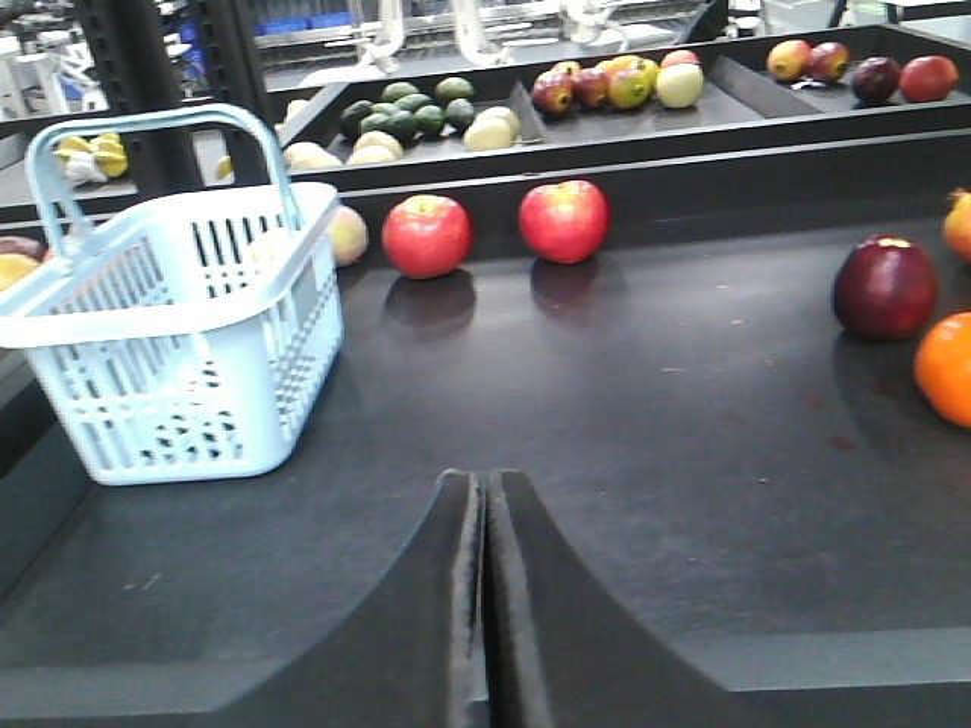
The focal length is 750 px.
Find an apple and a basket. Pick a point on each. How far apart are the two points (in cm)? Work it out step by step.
Apple: pixel (565, 216), depth ~ 81.5 cm
Basket: pixel (176, 329), depth ~ 46.9 cm
Gap across the image ~ 30.8 cm
Depth gap = 81.5 - 46.9 = 34.6 cm
Total distance = sqrt(gap across the image**2 + depth gap**2) = sqrt(30.8**2 + 34.6**2) = 46.3 cm
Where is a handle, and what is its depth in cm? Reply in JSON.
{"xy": [49, 188], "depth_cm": 56.2}
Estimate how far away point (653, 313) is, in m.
0.728
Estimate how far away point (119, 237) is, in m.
0.662
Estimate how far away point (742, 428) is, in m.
0.549
